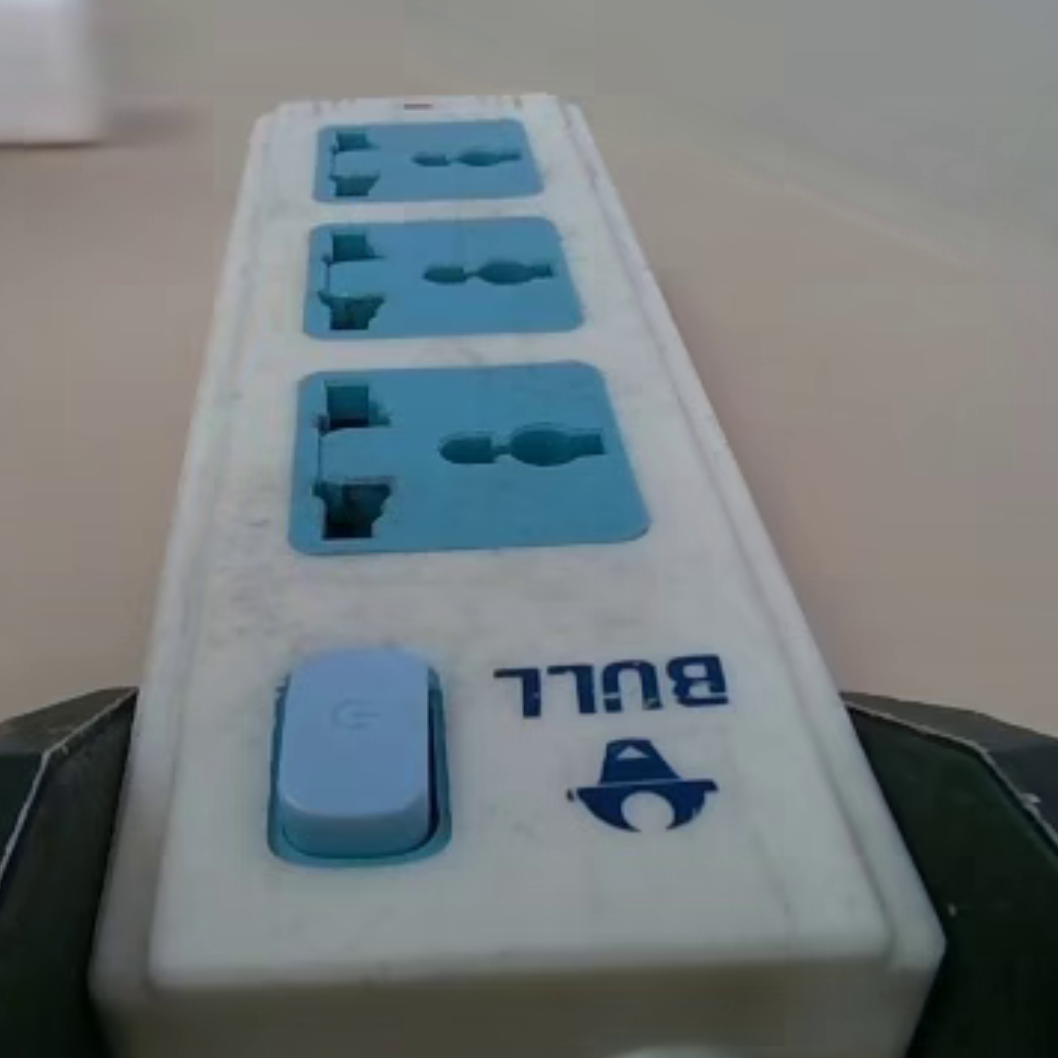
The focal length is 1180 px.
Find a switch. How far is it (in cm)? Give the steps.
Location: (355, 789)
Endpoints: (277, 753), (432, 753)
Span in pixels = 432 − 277 = 155 px
Physical span ≈ 1.0 cm
Depth = focal length × physical span / span in pixels = 1180 × 1.0 / 155 = 7.6 cm
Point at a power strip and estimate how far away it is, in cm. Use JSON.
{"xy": [512, 869], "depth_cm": 7.6}
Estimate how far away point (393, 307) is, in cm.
13.4
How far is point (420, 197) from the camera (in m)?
0.158
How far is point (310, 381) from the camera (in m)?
0.122
